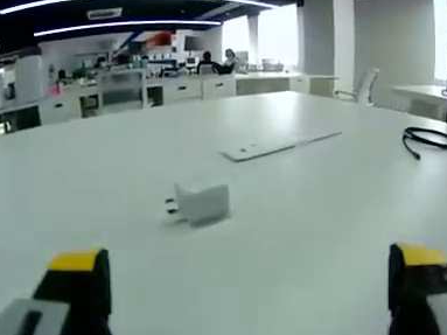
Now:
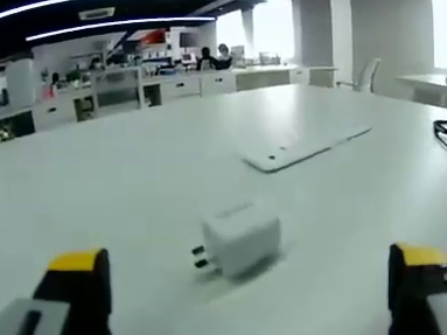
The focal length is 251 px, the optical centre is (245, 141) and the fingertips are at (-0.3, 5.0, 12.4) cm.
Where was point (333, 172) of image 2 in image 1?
[302, 168]
